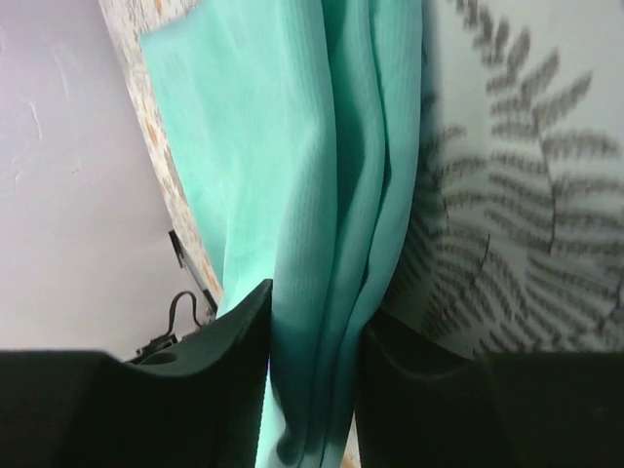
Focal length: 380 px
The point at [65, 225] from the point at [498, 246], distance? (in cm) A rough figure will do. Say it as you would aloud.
Seventy-nine centimetres

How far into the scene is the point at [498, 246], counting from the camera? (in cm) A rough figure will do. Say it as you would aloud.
Eight centimetres

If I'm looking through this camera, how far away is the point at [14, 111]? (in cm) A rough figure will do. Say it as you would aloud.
Fifty-nine centimetres

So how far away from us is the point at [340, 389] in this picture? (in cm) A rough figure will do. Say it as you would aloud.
Twelve centimetres

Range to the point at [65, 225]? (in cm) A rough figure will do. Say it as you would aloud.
Seventy centimetres

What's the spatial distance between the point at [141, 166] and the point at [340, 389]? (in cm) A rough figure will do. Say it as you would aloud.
Seventy-one centimetres

